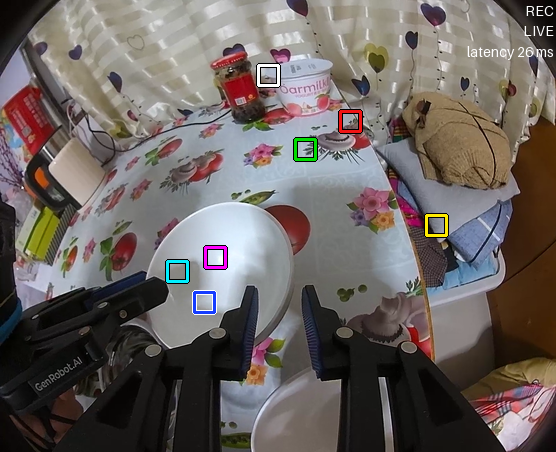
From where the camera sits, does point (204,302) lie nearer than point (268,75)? yes
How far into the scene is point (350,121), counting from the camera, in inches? 11.2 inches
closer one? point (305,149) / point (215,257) point (215,257)
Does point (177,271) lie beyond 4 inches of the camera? yes
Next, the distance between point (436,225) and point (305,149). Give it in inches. 12.6 inches
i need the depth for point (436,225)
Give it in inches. 14.0 inches
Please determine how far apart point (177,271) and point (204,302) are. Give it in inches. 1.3 inches
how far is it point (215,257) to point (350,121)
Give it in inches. 11.0 inches
